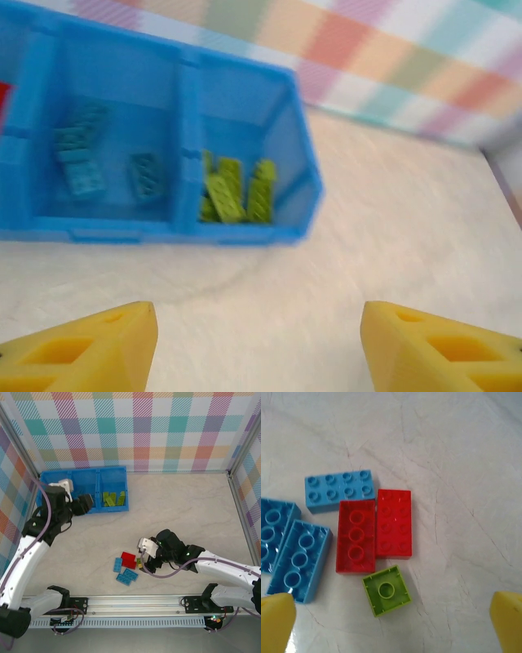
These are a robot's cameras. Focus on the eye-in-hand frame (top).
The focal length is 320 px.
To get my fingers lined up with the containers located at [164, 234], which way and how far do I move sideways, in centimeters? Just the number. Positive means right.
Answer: -9.8
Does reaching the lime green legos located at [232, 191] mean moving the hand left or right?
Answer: left
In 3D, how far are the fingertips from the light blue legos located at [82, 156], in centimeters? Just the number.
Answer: 34.9
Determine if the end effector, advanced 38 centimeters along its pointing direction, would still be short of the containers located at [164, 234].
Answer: no
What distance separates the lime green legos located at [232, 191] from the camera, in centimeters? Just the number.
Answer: 42.7
